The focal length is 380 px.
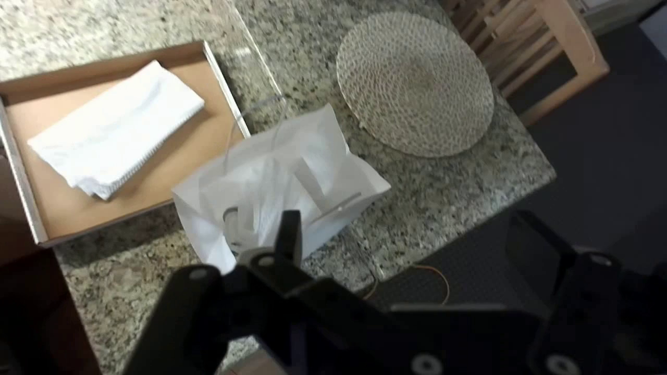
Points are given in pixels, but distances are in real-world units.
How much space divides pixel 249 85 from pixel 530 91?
3.197 feet

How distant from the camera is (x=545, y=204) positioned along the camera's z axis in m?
1.981

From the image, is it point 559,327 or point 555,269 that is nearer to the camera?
point 559,327

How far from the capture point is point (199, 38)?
0.890 m

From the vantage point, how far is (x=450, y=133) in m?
0.828

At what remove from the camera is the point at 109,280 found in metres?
0.671

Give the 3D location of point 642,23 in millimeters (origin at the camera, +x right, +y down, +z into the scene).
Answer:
(2068, -1114, 2586)

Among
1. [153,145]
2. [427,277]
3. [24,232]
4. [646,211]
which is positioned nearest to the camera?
[153,145]

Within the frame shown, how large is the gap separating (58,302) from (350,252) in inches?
45.23

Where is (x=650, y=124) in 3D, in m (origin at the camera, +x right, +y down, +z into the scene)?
(1.961, -0.401, 2.391)

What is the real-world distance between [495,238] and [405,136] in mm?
1302

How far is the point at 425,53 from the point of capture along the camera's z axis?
0.880 metres

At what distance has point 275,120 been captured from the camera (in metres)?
0.840

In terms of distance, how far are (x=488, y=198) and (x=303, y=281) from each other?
795 mm

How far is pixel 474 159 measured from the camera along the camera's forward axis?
33.47 inches

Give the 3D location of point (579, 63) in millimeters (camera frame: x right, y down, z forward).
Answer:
(541, -279, 852)

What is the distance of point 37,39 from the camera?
0.792 metres

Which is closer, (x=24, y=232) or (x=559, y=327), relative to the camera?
(x=559, y=327)

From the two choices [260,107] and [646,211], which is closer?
[260,107]

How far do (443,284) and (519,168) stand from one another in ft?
3.226

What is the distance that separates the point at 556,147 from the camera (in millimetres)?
2133

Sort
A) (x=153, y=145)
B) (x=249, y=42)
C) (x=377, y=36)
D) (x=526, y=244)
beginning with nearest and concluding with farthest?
1. (x=526, y=244)
2. (x=153, y=145)
3. (x=249, y=42)
4. (x=377, y=36)

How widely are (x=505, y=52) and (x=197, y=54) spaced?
749mm
